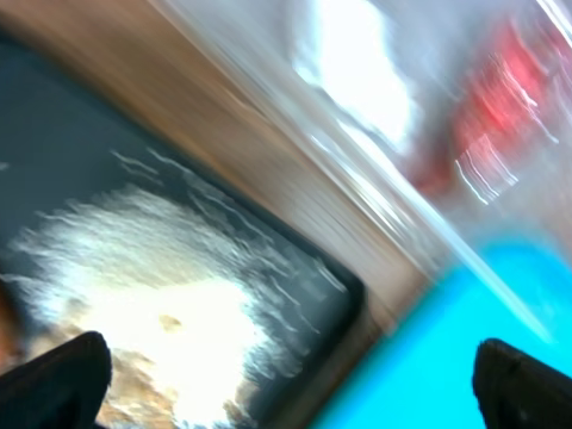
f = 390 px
1. What is the depth gap between the gripper fingertips and the shallow black rectangular tray at (4, 109), along the approach direction only? [centimetres] A rough figure will do. Number only.
15
2. The shallow black rectangular tray at (4, 109): left or right of the hand?
left
3. Up or down from the gripper's aim in the wrist cam: how far to the shallow black rectangular tray at (4, 109)? [centimetres] A rough figure will do. Number only. Use signs: + is down.
-3
